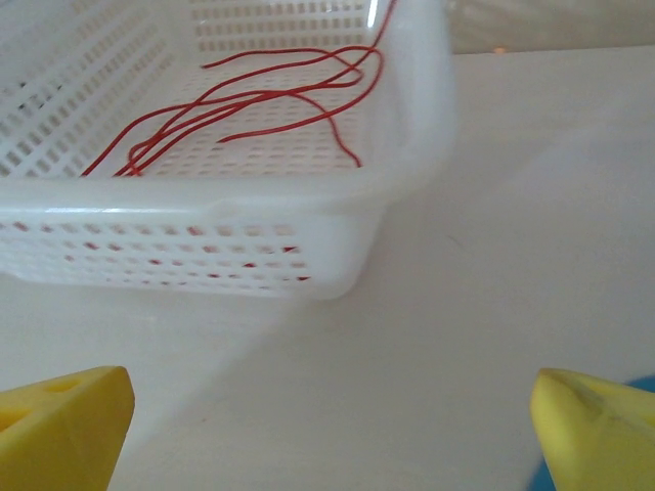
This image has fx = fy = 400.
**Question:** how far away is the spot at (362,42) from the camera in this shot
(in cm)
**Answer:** 37.0 cm

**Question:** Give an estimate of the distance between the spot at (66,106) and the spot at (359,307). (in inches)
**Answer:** 9.6 in

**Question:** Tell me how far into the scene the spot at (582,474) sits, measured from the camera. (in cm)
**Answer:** 7.7 cm

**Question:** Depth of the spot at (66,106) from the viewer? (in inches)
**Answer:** 10.7 in

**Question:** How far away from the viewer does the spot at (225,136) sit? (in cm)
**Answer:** 30.4 cm

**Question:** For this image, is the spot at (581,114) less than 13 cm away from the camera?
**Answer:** No

